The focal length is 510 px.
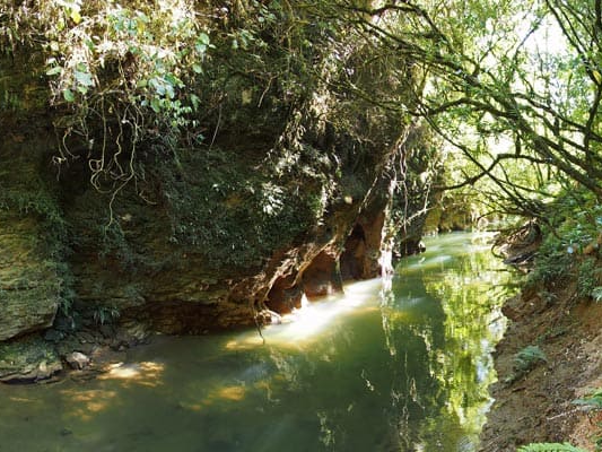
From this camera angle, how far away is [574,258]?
21.9ft

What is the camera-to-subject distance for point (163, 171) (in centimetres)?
810

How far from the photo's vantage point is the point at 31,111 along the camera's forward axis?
713 cm

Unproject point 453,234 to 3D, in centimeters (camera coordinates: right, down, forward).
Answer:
(901, 50, 3002)

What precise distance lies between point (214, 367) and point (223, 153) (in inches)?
139

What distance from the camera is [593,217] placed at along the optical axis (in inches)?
237

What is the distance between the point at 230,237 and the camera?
858 cm

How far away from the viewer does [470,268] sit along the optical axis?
15.4 metres

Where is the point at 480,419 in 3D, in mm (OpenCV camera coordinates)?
(1866, 2012, 5283)

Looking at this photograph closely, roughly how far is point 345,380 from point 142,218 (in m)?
4.13

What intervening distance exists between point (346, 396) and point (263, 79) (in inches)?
209

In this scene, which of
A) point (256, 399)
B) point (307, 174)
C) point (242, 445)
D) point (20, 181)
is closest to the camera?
point (242, 445)

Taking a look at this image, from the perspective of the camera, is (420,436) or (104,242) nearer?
(420,436)

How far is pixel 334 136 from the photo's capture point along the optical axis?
34.4 feet

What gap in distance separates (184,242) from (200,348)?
1.72 meters

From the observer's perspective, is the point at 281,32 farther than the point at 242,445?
Yes

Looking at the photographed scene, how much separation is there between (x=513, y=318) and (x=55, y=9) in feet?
25.5

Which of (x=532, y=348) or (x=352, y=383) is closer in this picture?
(x=532, y=348)

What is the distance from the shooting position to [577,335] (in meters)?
5.16

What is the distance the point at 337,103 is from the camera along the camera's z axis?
31.1 ft

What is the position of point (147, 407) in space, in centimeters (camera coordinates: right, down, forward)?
(-179, 211, 592)

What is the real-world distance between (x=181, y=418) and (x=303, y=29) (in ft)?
18.9

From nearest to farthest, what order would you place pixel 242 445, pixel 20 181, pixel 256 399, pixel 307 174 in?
pixel 242 445, pixel 256 399, pixel 20 181, pixel 307 174
